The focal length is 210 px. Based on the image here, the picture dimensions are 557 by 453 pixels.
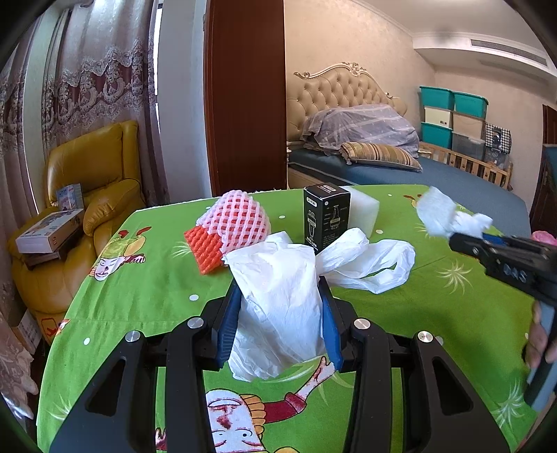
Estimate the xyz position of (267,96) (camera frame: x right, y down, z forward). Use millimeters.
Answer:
(-43, -449, 622)

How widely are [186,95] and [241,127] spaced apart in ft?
2.83

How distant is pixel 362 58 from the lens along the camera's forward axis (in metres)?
1.90

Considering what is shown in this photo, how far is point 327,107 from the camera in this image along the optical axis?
188.0 cm

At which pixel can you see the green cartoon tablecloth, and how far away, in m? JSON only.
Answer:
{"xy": [139, 285], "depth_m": 0.221}

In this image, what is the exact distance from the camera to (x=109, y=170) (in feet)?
3.35

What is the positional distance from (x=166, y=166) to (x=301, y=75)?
1.50 meters

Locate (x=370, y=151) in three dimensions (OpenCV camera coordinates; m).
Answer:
(0.605, -0.529, 1.277)

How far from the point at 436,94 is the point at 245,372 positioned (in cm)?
392.8

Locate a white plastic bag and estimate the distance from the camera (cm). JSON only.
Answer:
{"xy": [279, 296], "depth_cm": 9.5}

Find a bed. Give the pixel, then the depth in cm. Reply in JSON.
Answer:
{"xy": [390, 176], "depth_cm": 109.9}

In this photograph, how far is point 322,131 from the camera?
5.198 ft

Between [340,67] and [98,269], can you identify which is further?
[340,67]

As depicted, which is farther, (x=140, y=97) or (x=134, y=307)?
(x=140, y=97)

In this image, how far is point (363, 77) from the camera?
191.6 centimetres

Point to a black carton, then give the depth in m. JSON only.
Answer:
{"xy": [326, 215], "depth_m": 0.224}

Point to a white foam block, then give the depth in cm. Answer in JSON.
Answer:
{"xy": [362, 208], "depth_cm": 26.5}

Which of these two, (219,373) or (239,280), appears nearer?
(239,280)

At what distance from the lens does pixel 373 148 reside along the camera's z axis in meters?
1.28

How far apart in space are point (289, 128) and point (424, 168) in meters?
1.25

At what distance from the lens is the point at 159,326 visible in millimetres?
173

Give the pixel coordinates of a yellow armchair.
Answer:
(87, 195)

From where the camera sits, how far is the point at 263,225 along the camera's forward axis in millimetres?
246
